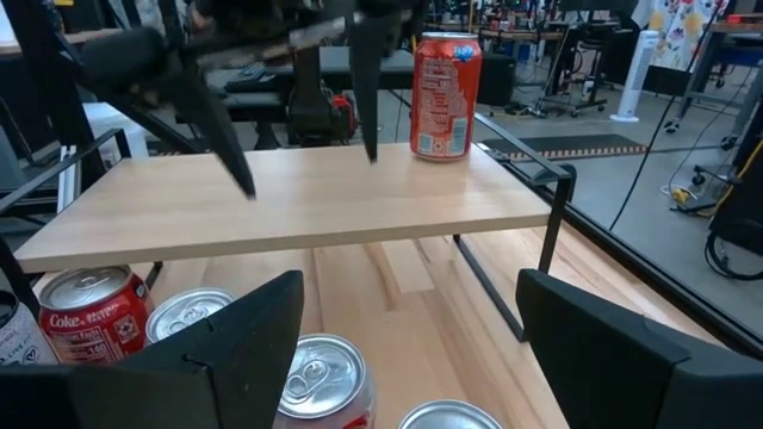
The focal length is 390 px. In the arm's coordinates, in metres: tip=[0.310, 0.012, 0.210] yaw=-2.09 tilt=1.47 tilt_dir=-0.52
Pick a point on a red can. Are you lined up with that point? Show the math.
Red can: at (447, 97)
Spot straight below the gripper: below the image
Error right in the image ≈ 0.055 m
Error up in the image ≈ 0.292 m
Image right, in the arm's axes = (cos(yaw), sin(yaw)) = (cos(-2.09), sin(-2.09)) = (-0.496, -0.868)
Image up, in the arm's axes = (-sin(yaw), cos(yaw)) = (0.868, -0.496)
Move = error right × image right + error up × image up = 0.055 × (-0.496, -0.868) + 0.292 × (0.868, -0.496) = (0.226, -0.193) m
Goal = tip + move = (0.310, 0.012) + (0.226, -0.193) = (0.536, -0.181) m
Distance to move = √(0.226² + (-0.193)²) = 0.297 m
Lined up (within 0.02 m)? 0.297 ≥ 0.02, so no
